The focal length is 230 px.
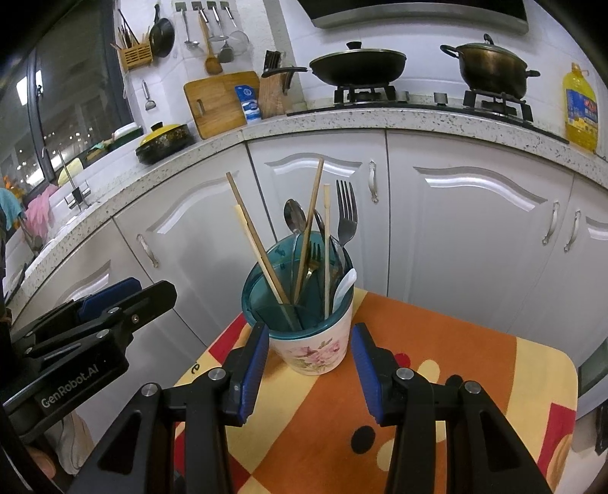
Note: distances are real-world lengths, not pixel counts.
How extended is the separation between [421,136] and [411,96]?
586 mm

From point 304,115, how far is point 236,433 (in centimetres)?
65.2

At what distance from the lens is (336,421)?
0.233m

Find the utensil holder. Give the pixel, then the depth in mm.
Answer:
(309, 342), 209 mm

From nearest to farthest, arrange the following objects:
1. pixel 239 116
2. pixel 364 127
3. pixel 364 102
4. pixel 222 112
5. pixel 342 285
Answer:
pixel 342 285
pixel 364 127
pixel 364 102
pixel 222 112
pixel 239 116

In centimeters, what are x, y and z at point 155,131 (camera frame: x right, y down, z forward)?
(-60.1, -55.5, 67.4)

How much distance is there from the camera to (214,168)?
61.1 centimetres

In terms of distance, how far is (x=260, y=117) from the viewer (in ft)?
2.927

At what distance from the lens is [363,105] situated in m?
0.485

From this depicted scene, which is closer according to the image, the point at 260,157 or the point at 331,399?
the point at 331,399

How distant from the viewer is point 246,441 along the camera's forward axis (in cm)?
22.6

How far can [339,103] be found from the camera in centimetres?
69.5

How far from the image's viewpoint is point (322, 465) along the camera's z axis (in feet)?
0.632

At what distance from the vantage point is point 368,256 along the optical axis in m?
0.700

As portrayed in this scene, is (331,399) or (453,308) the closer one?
(331,399)

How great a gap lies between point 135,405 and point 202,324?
29.25 inches

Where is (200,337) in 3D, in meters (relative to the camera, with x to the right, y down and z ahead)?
(-0.365, 0.234, 0.730)

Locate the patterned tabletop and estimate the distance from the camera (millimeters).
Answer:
(437, 365), 253 millimeters

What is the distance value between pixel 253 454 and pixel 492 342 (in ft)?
1.158
